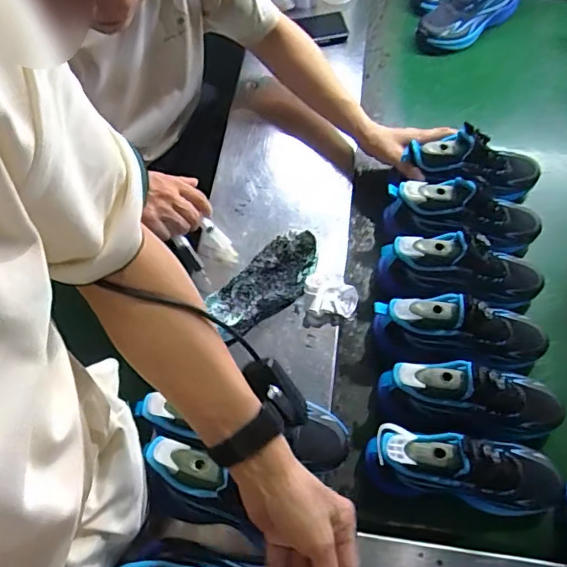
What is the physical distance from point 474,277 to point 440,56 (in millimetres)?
640

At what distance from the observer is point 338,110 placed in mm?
851

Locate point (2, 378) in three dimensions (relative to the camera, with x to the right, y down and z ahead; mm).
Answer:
(-123, 41, 213)

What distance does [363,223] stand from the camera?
2.789 ft

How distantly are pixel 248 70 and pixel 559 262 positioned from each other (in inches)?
26.32

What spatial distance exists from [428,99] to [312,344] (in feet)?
1.973

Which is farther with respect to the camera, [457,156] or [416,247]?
[457,156]

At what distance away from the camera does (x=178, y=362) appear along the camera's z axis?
386 mm

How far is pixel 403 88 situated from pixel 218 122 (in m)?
0.408

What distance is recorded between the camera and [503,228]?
0.802 meters

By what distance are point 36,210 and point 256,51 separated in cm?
78.0

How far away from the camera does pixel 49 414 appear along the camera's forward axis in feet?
0.939

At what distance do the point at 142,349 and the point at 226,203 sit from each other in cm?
47.9

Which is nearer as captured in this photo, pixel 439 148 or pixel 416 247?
pixel 416 247

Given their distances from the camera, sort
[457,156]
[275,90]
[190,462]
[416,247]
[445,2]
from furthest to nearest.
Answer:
[445,2]
[275,90]
[457,156]
[416,247]
[190,462]

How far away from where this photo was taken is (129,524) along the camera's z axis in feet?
1.617

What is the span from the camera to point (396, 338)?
2.474 ft

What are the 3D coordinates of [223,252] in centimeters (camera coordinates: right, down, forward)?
(-9.6, -5.0, 78.9)

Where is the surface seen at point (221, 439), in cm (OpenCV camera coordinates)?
(-5.1, 12.8, 40.1)

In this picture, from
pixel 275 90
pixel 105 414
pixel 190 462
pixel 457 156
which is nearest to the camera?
pixel 105 414

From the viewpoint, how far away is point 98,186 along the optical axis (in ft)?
0.923

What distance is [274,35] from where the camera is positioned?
0.857 m

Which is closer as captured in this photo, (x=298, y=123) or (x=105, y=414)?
(x=105, y=414)
